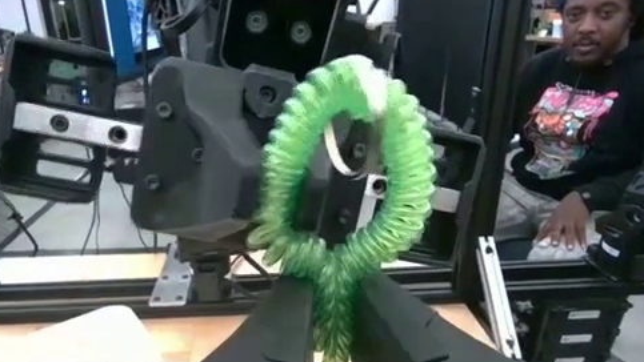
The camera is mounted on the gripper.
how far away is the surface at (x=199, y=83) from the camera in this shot 142 mm
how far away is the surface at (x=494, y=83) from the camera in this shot 519 mm
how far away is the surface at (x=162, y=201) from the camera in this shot 143 mm
